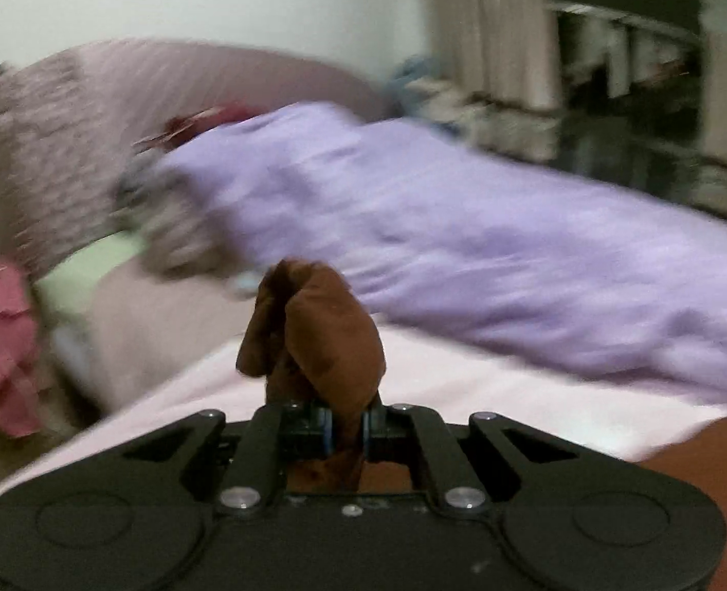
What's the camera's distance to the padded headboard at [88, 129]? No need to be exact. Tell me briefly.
The padded headboard at [88, 129] sits about 0.68 m away.
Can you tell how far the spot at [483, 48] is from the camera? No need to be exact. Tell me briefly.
Roughly 1.91 m.
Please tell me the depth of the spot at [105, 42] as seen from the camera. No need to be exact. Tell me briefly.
The depth is 0.68 m.
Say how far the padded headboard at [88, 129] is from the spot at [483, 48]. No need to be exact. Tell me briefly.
It's about 2.16 m.
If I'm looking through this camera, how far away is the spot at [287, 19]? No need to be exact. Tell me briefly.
1.43 m.
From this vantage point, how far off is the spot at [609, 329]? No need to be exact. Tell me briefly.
Its depth is about 0.39 m.
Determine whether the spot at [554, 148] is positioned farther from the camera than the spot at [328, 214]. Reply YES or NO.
YES
